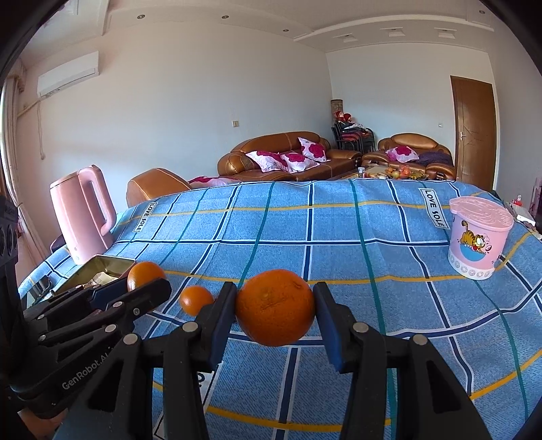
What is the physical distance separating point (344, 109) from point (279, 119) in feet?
5.673

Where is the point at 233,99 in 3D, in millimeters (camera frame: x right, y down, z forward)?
(-537, -1822, 2374)

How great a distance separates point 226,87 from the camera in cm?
224.4

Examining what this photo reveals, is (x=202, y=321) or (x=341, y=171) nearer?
(x=202, y=321)

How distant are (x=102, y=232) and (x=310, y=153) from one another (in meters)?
2.848

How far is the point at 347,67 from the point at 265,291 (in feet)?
15.733

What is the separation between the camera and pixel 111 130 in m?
1.503

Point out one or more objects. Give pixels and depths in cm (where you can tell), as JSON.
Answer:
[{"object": "cartoon cat", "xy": [478, 237]}, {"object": "larger orange", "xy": [275, 306], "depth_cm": 9.9}]

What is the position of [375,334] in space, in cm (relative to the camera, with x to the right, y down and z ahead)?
(4.0, 4.0, 6.8)

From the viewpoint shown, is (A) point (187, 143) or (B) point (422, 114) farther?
(B) point (422, 114)

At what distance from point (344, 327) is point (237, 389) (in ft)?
0.384

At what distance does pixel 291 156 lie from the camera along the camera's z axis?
2529 mm

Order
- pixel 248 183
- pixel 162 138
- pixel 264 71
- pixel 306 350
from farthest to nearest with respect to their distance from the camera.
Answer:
pixel 264 71
pixel 162 138
pixel 248 183
pixel 306 350

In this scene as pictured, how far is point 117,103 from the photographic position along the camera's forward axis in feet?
4.701

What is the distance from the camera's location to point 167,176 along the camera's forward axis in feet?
3.845

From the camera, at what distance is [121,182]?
1763 mm

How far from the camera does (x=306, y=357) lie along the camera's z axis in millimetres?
150

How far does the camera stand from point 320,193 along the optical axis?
14.10 inches
